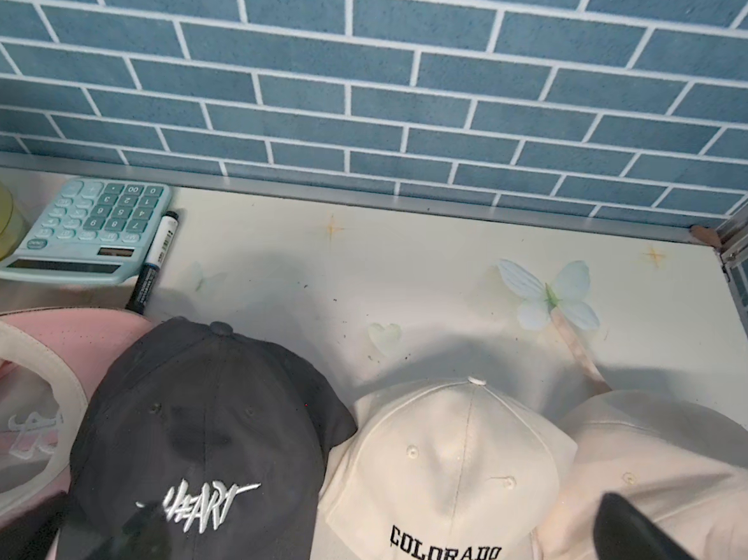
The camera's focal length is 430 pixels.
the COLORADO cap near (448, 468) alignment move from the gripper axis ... Right by 0.053 meters and down by 0.163 meters.
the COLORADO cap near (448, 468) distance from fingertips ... 0.227 meters.
